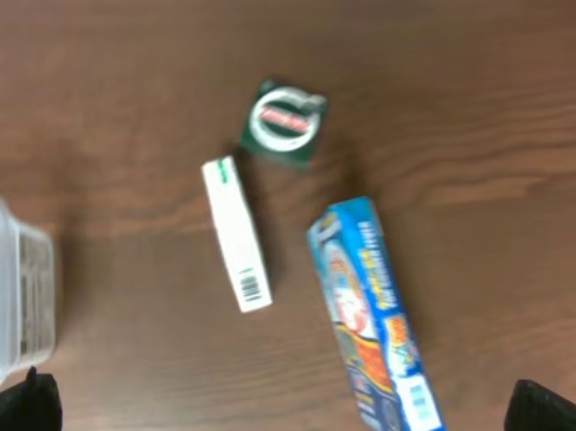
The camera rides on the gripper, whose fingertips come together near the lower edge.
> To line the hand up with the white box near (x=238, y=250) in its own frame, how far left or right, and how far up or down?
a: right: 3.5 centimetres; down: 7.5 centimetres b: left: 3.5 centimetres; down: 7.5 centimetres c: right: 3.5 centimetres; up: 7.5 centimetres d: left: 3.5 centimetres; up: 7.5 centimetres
b
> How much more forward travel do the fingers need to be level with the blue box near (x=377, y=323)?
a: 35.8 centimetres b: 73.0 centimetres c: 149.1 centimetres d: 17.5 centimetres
d
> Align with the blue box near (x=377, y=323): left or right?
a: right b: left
a
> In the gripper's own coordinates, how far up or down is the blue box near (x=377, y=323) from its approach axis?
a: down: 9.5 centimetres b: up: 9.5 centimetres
a
